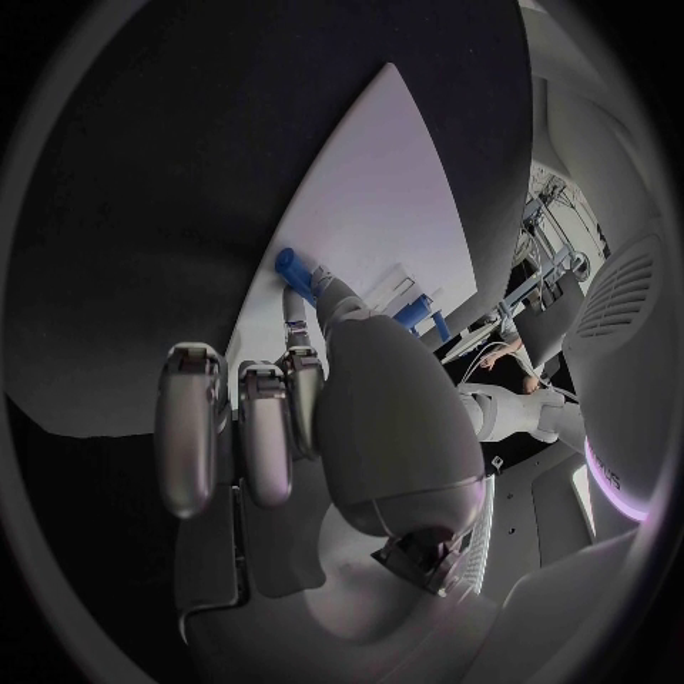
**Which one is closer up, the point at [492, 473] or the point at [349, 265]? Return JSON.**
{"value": "point at [349, 265]"}

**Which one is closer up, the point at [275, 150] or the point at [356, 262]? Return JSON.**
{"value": "point at [275, 150]"}

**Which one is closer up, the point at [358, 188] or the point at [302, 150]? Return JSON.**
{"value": "point at [302, 150]"}

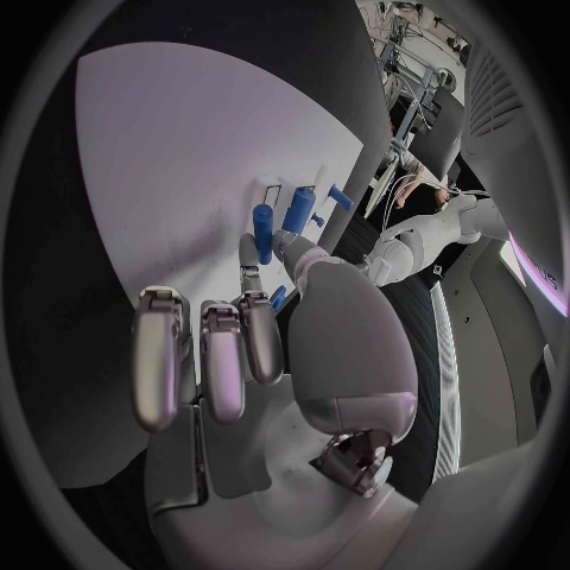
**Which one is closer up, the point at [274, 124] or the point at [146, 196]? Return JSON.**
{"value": "point at [146, 196]"}

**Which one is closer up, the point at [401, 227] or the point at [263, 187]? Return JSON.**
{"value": "point at [263, 187]"}

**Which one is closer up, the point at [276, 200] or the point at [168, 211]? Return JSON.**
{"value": "point at [168, 211]"}

